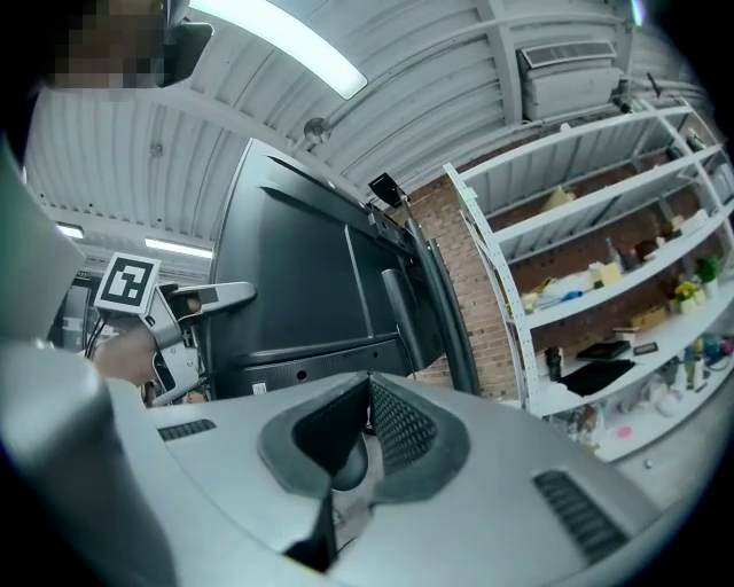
Based on this photo, what's the distance between the surface at (494, 350) and the surface at (523, 255)? Tell me briefly.
Around 77.8 cm.
Depth ordering question: the surface at (239, 335) in front of the surface at (494, 350) relative to the camera?
yes
How far does the surface at (387, 154) lie from the point of view of this shot? Answer in a sentence.
The surface at (387, 154) sits about 161.7 cm away.
Tell me if the surface at (523, 255) is nearer to the camera than 60 cm.
no
Work out how far the surface at (498, 362) is from the camera's viewpoint. Tell me briefly.
Depth: 112.8 cm.
I'd like the distance from the camera to the surface at (490, 383). Answer in a sentence.
I'd estimate 113.8 cm.
